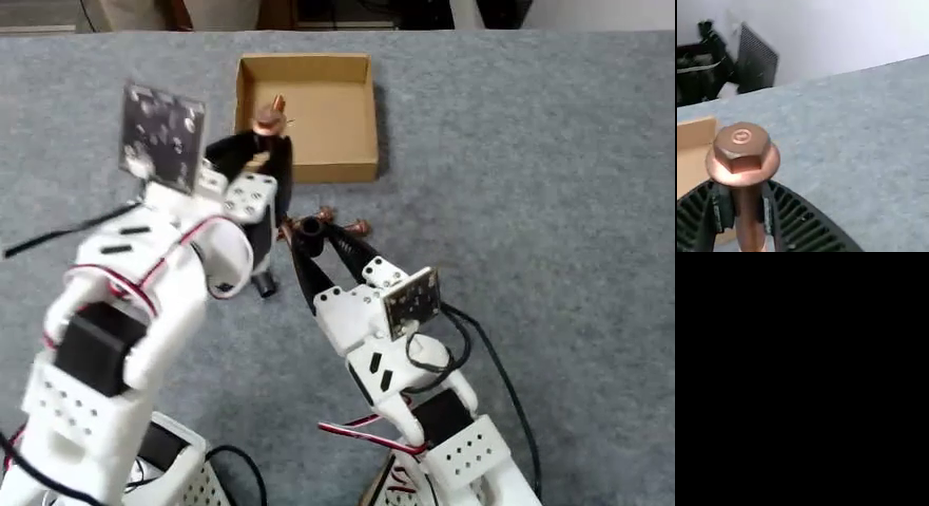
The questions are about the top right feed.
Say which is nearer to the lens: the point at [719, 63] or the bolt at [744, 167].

bolt at [744, 167]

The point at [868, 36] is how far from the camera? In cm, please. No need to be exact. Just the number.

92

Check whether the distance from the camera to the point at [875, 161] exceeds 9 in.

Yep

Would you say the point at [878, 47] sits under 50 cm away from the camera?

Nope

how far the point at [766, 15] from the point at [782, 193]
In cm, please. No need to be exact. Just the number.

126

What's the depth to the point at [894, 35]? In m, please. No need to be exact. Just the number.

0.86

